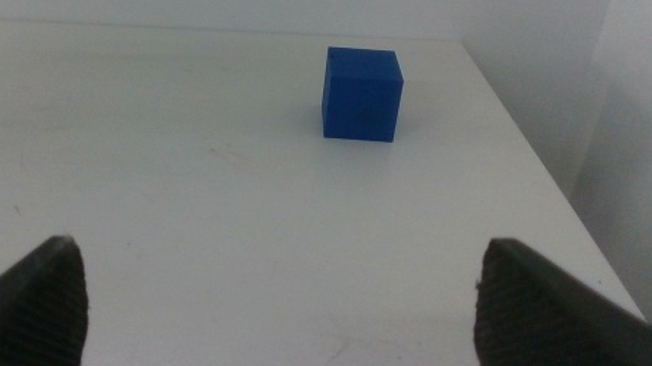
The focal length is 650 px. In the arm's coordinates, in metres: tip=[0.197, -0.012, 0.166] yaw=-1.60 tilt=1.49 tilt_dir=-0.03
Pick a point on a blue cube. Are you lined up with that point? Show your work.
Blue cube: at (361, 98)
Spot straight below the gripper: below the image
Offset right in the image: about 0.072 m
Offset up in the image: about 0.322 m
Image right, in the arm's axes = (cos(yaw), sin(yaw)) = (cos(-1.60), sin(-1.60)) = (-0.029, -1.000)
Image up, in the arm's axes = (-sin(yaw), cos(yaw)) = (1.000, -0.029)
Move = offset right * image right + offset up * image up = 0.072 * (-0.029, -1.000) + 0.322 * (1.000, -0.029) = (0.320, -0.081) m
Target = tip + move = (0.197, -0.012) + (0.320, -0.081) = (0.517, -0.093) m
Length of the move = sqrt(0.320^2 + (-0.081)^2) = 0.330 m
Lined up (within 0.02 m)? 0.330 >= 0.02, so no
